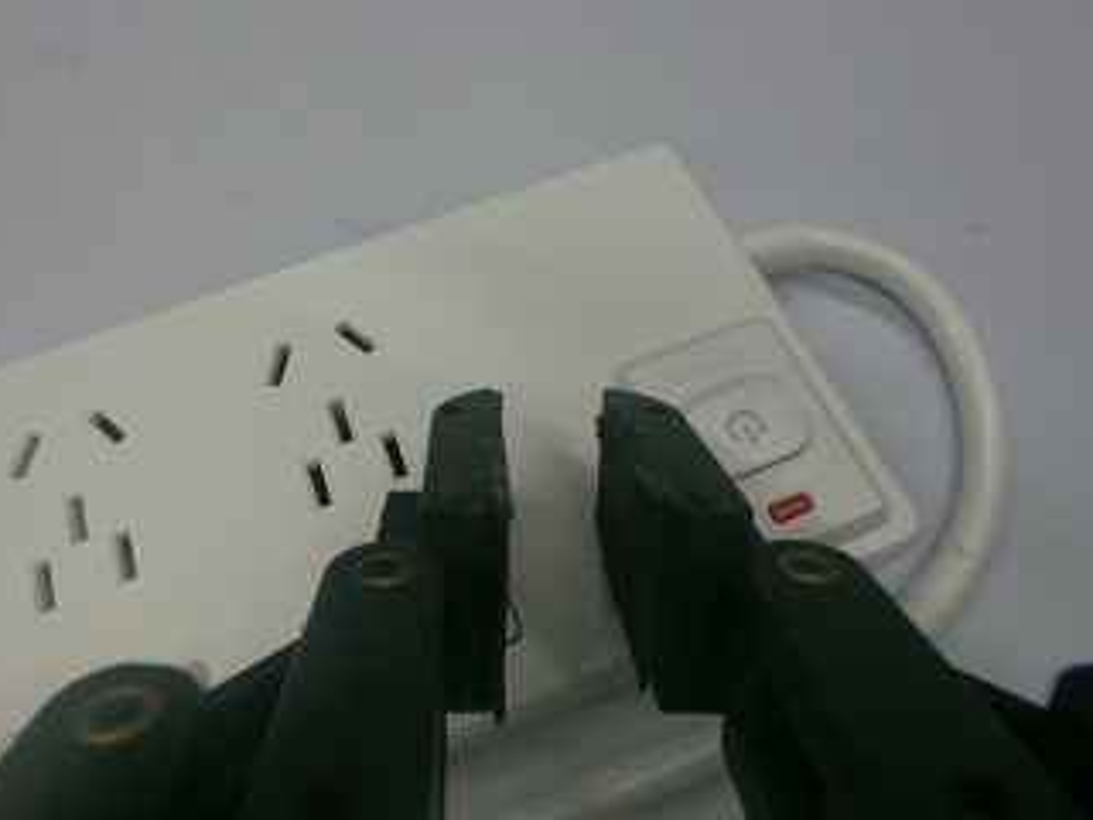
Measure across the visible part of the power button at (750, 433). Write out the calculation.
Real span ~ 1.4 cm
Opposite edges: (731, 383), (763, 466)
Span in the image = sqrt((763 - 731)**2 + (466 - 383)**2) = 89 px
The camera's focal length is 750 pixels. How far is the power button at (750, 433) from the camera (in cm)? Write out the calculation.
Distance = focal length * real span / span in the image = 750 * 1.4 / 89 = 11.8 cm
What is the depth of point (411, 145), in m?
0.179
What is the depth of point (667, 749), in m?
0.109
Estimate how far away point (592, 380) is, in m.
0.122
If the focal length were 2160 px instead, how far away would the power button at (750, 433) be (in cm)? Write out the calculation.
Distance = focal length * real span / span in the image = 2160 * 1.4 / 89 = 34.0 cm
